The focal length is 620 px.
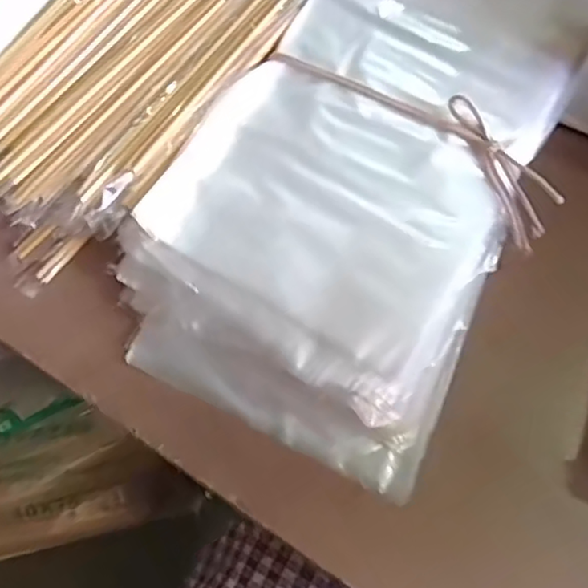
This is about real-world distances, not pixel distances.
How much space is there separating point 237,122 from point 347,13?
14.9 centimetres

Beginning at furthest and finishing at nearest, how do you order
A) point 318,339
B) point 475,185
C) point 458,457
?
point 458,457 → point 475,185 → point 318,339

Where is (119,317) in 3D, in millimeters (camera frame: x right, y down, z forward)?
(-123, 16, 433)

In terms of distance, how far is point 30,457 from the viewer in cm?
73.4

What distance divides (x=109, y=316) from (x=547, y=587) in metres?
0.37

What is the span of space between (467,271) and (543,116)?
0.476 ft

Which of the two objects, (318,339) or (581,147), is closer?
(318,339)

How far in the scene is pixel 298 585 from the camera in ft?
1.33

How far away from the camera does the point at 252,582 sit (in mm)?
417

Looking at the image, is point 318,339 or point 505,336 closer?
point 318,339

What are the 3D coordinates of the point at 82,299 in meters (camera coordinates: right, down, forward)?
(-0.151, 0.004, 0.434)

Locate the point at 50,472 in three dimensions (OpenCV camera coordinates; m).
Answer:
(-0.293, 0.215, 0.741)

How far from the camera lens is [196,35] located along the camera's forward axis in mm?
466

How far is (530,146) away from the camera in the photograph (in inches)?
18.78

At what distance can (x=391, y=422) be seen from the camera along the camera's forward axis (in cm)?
39.8

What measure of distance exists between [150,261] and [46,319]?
0.09m

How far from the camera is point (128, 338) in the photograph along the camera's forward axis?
42.7 centimetres

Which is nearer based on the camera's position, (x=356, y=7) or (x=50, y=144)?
(x=50, y=144)

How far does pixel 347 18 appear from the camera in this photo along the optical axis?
509 mm

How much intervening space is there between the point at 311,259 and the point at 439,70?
196 mm

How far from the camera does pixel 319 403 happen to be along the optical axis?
1.364ft

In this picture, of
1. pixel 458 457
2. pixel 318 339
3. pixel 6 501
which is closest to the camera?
pixel 318 339

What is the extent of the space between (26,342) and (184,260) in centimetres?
12.5
